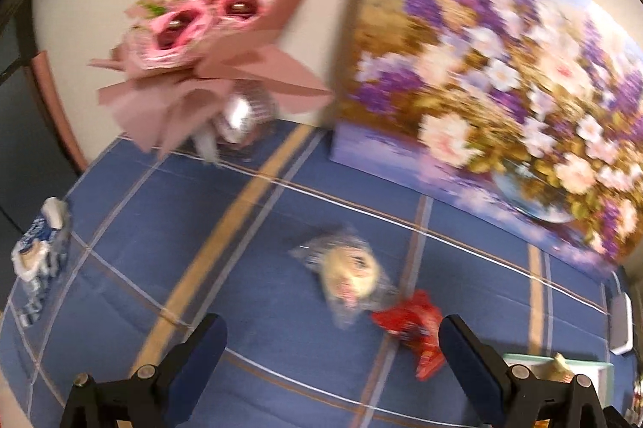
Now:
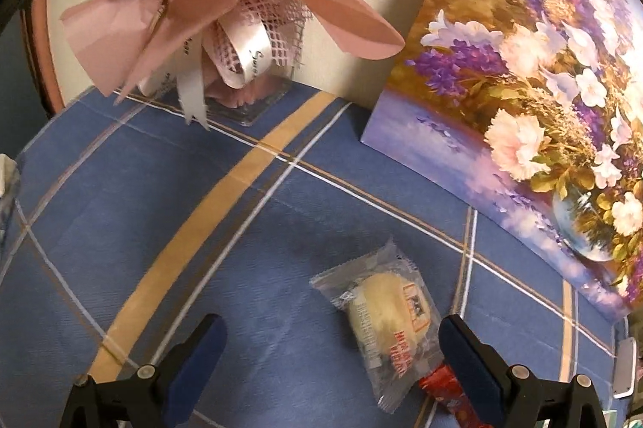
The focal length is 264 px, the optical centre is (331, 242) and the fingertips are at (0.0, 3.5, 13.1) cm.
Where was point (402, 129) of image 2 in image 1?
[358, 147]
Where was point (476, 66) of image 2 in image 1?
[400, 87]
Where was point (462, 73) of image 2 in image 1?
[391, 95]
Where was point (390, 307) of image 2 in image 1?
[341, 263]
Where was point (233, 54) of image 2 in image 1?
[230, 121]
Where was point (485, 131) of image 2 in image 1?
[419, 135]
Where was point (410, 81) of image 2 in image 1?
[355, 110]
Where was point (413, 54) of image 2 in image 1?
[353, 89]
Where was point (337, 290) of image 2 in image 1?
[308, 258]
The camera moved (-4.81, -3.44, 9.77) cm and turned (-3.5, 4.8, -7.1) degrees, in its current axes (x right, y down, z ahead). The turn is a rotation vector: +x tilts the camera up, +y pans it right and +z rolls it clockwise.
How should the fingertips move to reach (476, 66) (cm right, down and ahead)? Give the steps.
Match in image 1: (400, 87)
Lens distortion: too large to triangulate
Estimated depth ≈ 17.8 cm
Right of the camera ≈ 13.6 cm
Down from the camera ≈ -16.6 cm
Offset = (right, down, depth) - fingertips = (13.6, -16.6, 17.8) - (0.0, 3.5, 13.1) = (13.6, -20.1, 4.7) cm
Between the fingers? no
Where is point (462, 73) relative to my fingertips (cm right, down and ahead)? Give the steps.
Match in image 1: (391, 95)
Lens distortion: too large to triangulate
Estimated depth ≈ 18.9 cm
Right of the camera ≈ 12.5 cm
Down from the camera ≈ -16.1 cm
Offset = (right, down, depth) - fingertips = (12.5, -16.1, 18.9) - (0.0, 3.5, 13.1) = (12.5, -19.6, 5.8) cm
Between the fingers? no
